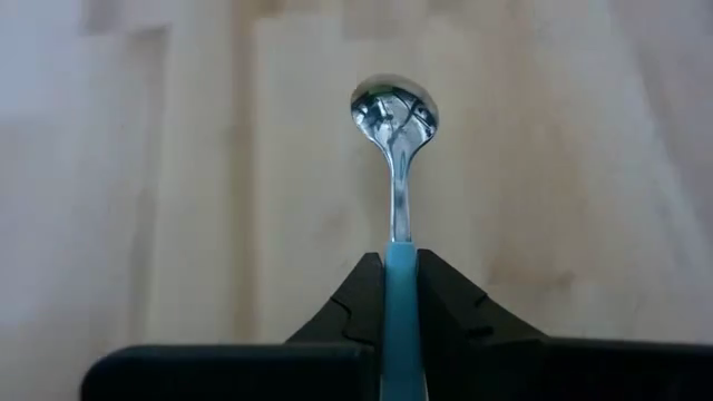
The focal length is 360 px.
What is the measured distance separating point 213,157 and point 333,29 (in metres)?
0.085

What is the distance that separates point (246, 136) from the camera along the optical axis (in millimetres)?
158

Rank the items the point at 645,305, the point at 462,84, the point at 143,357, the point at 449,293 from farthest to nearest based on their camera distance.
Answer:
the point at 462,84 > the point at 645,305 > the point at 449,293 > the point at 143,357

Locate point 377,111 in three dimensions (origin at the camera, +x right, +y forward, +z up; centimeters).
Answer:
(0.6, 12.4, 3.2)

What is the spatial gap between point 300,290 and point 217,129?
80 millimetres

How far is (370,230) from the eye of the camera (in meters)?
0.144

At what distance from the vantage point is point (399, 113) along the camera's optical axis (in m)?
0.123

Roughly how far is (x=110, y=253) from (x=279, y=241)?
0.220 feet

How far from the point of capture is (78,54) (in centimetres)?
17.4

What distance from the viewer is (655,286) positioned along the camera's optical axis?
136 millimetres

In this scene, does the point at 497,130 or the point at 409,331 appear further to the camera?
the point at 497,130

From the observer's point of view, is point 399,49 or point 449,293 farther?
point 399,49

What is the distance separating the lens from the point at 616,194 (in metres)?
0.148

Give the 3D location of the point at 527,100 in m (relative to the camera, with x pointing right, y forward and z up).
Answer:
(0.076, 0.163, 0.047)

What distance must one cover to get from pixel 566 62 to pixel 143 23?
0.682 feet

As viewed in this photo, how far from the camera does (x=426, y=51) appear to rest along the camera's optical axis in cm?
17.2

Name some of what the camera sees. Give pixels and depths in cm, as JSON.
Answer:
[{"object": "shiny metal bowl", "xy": [392, 117], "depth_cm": 12.2}]

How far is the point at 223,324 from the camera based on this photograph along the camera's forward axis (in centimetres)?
13.3
